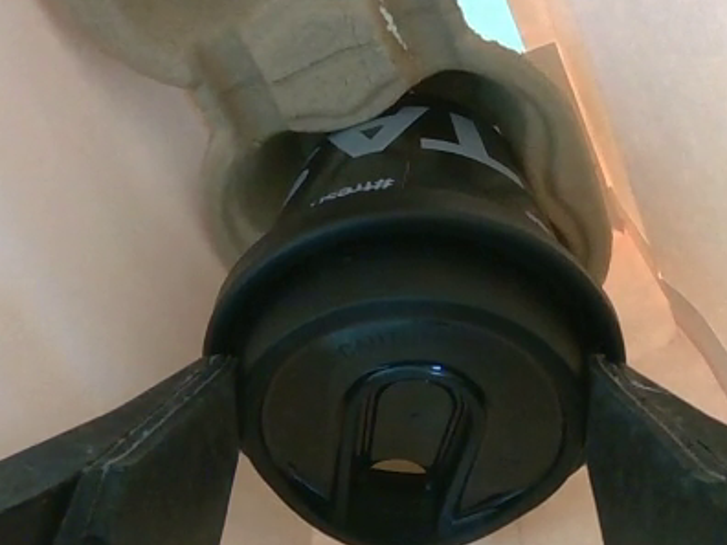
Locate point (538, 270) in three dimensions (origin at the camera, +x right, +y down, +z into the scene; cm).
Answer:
(3.4, 0.0, 13.8)

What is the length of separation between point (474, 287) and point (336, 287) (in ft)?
0.082

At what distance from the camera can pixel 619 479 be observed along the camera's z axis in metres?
0.122

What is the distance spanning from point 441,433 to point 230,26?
114 millimetres

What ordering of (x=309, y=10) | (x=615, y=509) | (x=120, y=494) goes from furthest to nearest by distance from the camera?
1. (x=309, y=10)
2. (x=615, y=509)
3. (x=120, y=494)

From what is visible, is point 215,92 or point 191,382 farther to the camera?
point 215,92

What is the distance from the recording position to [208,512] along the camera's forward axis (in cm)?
13.1

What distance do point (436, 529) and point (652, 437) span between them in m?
0.056

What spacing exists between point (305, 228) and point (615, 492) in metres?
0.075

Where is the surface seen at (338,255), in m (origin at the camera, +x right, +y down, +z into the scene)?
(-0.005, -0.003, 0.139)

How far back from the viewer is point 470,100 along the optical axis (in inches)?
8.11

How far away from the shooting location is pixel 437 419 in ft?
0.457

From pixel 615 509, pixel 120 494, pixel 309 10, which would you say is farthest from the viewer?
pixel 309 10

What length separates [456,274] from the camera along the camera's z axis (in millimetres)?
131

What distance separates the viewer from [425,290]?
0.419 feet

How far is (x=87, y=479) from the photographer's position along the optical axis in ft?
0.288

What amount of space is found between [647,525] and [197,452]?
0.243ft

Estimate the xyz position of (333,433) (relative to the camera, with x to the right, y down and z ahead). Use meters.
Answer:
(-0.006, 0.031, 0.141)

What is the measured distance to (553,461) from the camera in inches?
5.49

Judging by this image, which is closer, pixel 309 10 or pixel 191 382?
pixel 191 382

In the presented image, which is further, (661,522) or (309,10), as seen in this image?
(309,10)

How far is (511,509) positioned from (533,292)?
0.045 metres

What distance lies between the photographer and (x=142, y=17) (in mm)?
186
